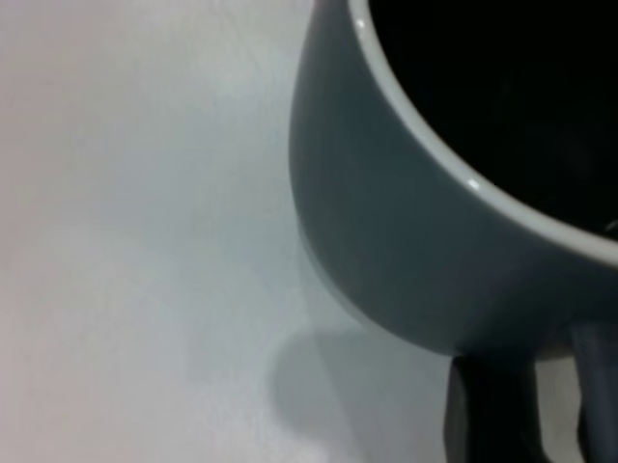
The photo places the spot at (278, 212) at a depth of 168 millimetres.
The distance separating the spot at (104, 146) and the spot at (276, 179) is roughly 50 millimetres.
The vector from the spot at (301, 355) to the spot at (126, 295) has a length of 50 millimetres.
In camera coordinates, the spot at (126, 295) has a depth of 161 millimetres.
